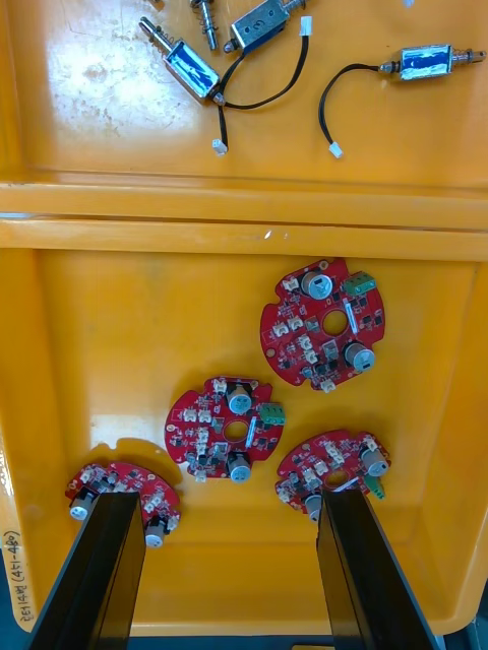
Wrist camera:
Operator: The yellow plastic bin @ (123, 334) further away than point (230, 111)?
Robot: Yes
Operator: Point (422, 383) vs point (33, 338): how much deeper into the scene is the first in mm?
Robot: Around 40 mm
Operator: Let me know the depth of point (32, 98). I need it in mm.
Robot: Around 234 mm
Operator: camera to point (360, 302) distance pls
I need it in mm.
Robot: Around 276 mm
